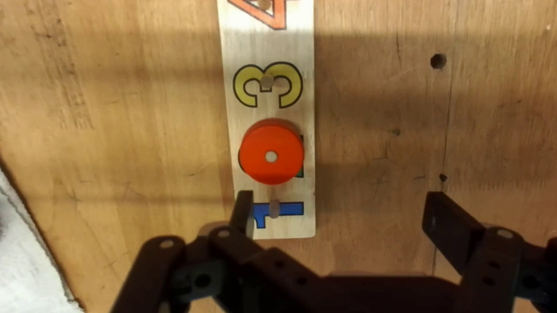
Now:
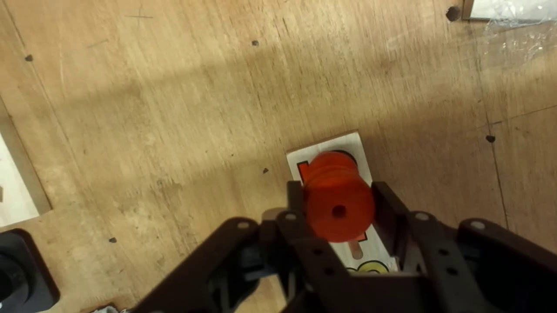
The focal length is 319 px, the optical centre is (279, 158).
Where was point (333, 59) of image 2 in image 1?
out of view
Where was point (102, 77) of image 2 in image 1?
out of view
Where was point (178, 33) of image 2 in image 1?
out of view
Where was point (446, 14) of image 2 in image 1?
out of view
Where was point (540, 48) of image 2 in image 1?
out of view
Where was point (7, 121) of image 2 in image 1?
out of view
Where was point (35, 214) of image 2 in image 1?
out of view
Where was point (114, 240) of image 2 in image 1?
out of view
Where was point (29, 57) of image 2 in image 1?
out of view
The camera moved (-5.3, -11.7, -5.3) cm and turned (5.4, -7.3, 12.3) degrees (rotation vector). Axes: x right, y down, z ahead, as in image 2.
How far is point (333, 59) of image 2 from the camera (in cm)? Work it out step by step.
In image 1: out of view, so can't triangulate
Depth ~ 22.1 cm
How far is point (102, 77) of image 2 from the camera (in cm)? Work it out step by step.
In image 1: out of view, so can't triangulate
Depth ~ 23.6 cm
